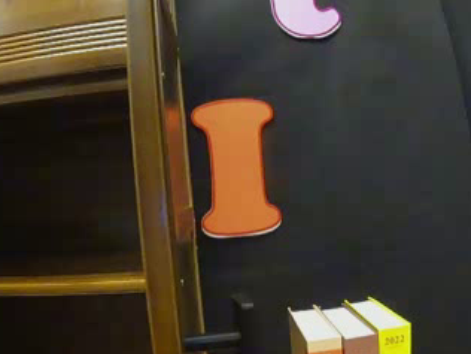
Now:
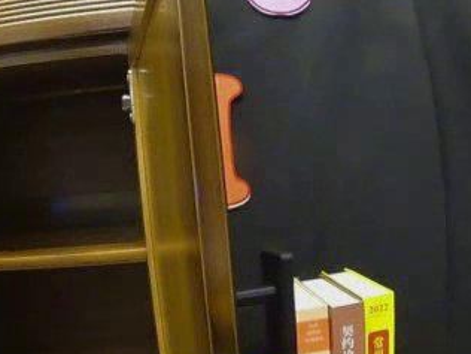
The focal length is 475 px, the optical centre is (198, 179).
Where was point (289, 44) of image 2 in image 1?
[320, 67]
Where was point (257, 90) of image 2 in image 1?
[287, 115]
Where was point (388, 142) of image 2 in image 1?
[422, 165]
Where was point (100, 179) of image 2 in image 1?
[128, 205]
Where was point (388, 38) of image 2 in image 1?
[421, 58]
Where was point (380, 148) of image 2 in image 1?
[414, 171]
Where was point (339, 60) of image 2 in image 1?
[371, 82]
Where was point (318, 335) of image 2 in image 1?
out of view
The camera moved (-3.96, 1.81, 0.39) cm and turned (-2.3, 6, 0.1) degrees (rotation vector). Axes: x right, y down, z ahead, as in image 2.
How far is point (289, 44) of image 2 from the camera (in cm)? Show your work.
In image 1: (320, 67)
Lens distortion: too large to triangulate
Depth by eye ≈ 104.1 cm
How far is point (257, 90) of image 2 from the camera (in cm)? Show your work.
In image 1: (287, 115)
Lens distortion: too large to triangulate
Depth by eye ≈ 102.7 cm
